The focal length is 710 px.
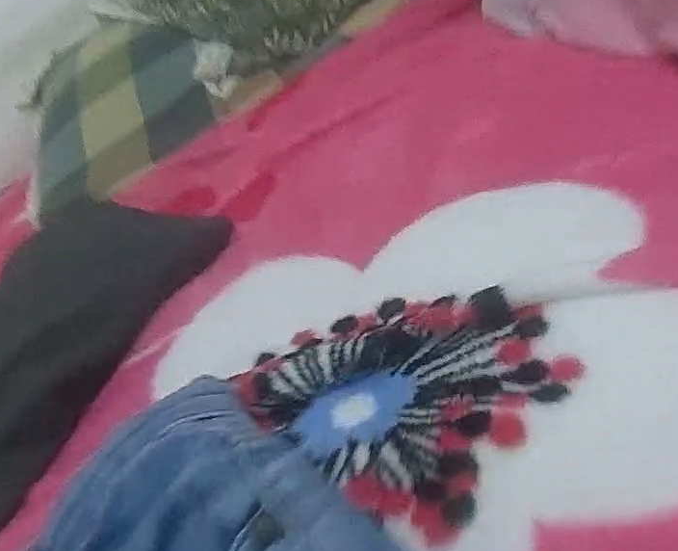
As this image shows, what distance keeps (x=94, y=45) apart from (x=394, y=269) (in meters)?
0.44

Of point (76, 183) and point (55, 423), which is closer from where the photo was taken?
point (55, 423)

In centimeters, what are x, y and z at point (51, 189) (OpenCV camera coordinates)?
(-22.7, -7.5, 53.7)

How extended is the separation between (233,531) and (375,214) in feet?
0.54

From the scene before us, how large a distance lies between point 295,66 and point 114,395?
0.899 ft

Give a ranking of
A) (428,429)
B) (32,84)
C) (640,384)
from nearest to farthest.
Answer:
(640,384) → (428,429) → (32,84)

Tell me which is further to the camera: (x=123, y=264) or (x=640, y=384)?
(x=123, y=264)

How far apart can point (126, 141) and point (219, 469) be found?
0.39 metres

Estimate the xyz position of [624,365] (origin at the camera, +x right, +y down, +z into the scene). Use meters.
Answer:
(0.077, 0.023, 0.184)

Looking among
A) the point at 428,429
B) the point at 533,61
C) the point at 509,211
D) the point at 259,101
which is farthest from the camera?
the point at 259,101

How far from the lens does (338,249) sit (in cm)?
30.5

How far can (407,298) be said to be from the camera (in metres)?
0.25

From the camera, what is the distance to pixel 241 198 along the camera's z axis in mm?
397

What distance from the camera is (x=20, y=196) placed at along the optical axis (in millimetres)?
617

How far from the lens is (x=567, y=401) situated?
185 mm

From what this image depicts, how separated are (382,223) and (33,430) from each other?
0.18 m

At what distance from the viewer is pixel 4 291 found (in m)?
0.36

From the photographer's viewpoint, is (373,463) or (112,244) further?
(112,244)

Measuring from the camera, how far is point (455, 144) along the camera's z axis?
32.5cm

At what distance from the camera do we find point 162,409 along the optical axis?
0.773ft

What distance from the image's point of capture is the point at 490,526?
6.65 inches

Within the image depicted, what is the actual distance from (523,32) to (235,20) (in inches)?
9.09

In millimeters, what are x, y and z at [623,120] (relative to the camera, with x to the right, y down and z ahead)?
(115, -68, 279)
